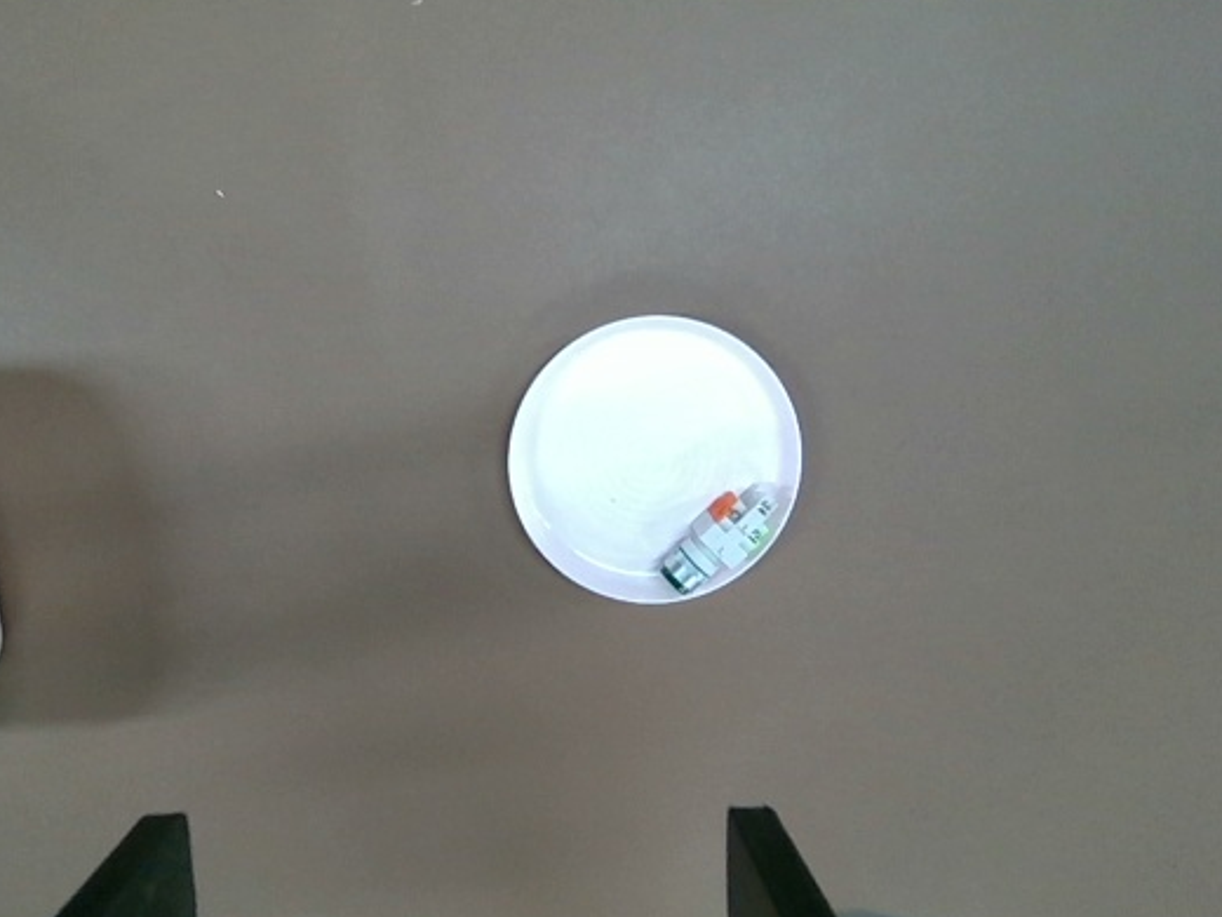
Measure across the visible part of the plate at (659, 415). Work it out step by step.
Physical span ≈ 18.5 cm
Opposite edges: (508, 459), (800, 459)
Apparent span = 800 - 508 = 292 px
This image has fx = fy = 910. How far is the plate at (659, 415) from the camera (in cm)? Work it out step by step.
Depth = focal length * physical span / apparent span = 910 * 18.5 / 292 = 57.7 cm
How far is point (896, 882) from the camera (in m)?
0.649
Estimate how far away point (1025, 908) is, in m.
0.649
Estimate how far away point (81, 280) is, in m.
0.586
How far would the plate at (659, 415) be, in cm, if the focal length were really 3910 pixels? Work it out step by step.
Depth = focal length * physical span / apparent span = 3910 * 18.5 / 292 = 247.7 cm
